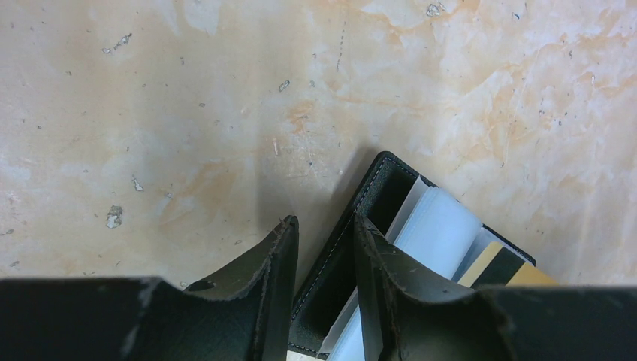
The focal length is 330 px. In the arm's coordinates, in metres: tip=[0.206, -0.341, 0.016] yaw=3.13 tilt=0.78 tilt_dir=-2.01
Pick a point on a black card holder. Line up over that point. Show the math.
Black card holder: pixel (383, 188)
Where the gripper would land: (316, 217)
Gap right in the picture: about 0.032 m
Gap up in the picture: about 0.013 m
Picture right, in the arm's axes = (cos(yaw), sin(yaw)) = (cos(3.13), sin(3.13)) = (-1.000, 0.012)
Picture up, in the arm's axes = (-sin(yaw), cos(yaw)) = (-0.012, -1.000)
Move = gap right * picture right + gap up * picture up = 0.032 * (-1.000, 0.012) + 0.013 * (-0.012, -1.000) = (-0.032, -0.013) m
Target = tip + move = (0.206, -0.341) + (-0.032, -0.013) = (0.174, -0.354) m
Distance to move = sqrt((-0.032)^2 + (-0.013)^2) = 0.035 m
Lined up already (within 0.02 m)? 0.035 >= 0.02, so no
